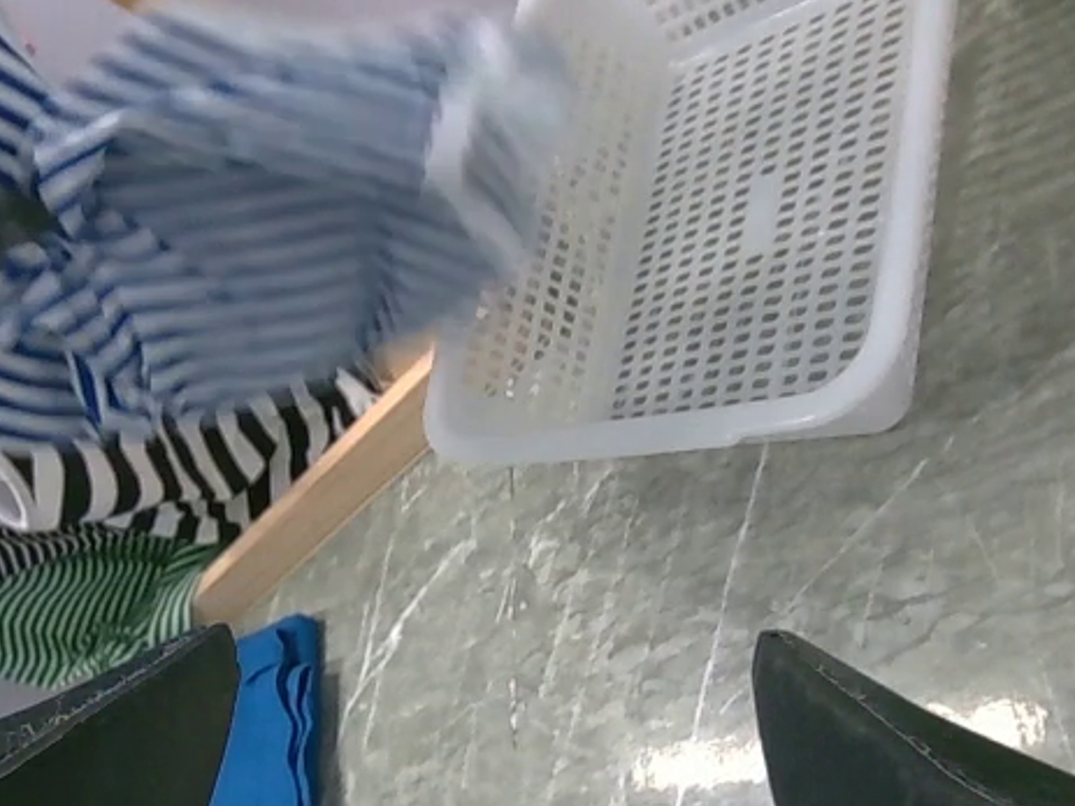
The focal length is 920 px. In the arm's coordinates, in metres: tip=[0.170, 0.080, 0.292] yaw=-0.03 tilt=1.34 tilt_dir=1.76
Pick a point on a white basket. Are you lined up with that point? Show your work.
White basket: at (718, 291)
Where the gripper would land if lowered straight down: (1039, 795)
Error right in the picture ~ -0.112 m
Error up in the picture ~ 0.283 m
Picture right, in the arm's axes = (cos(yaw), sin(yaw)) = (cos(-0.03), sin(-0.03)) = (1.000, -0.030)
Picture up, in the arm's axes = (-sin(yaw), cos(yaw)) = (0.030, 1.000)
Move = error right * picture right + error up * picture up = -0.112 * (1.000, -0.030) + 0.283 * (0.030, 1.000) = (-0.104, 0.286) m
Target = tip + move = (0.170, 0.080) + (-0.104, 0.286) = (0.066, 0.366) m
Distance to move = sqrt((-0.104)**2 + 0.286**2) = 0.304 m
Lined up (within 0.02 m)? 0.304 >= 0.02, so no
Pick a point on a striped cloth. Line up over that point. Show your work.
Striped cloth: at (275, 203)
Where the gripper would land if lowered straight down: (1039, 795)
Error right in the picture ~ -0.128 m
Error up in the picture ~ 0.183 m
Picture right, in the arm's axes = (cos(yaw), sin(yaw)) = (cos(-0.03), sin(-0.03)) = (1.000, -0.030)
Picture up, in the arm's axes = (-sin(yaw), cos(yaw)) = (0.030, 1.000)
Move = error right * picture right + error up * picture up = -0.128 * (1.000, -0.030) + 0.183 * (0.030, 1.000) = (-0.123, 0.187) m
Target = tip + move = (0.170, 0.080) + (-0.123, 0.187) = (0.047, 0.267) m
Distance to move = sqrt((-0.123)**2 + 0.187**2) = 0.224 m
Lined up to begin with (within 0.02 m)? 0.224 >= 0.02, so no
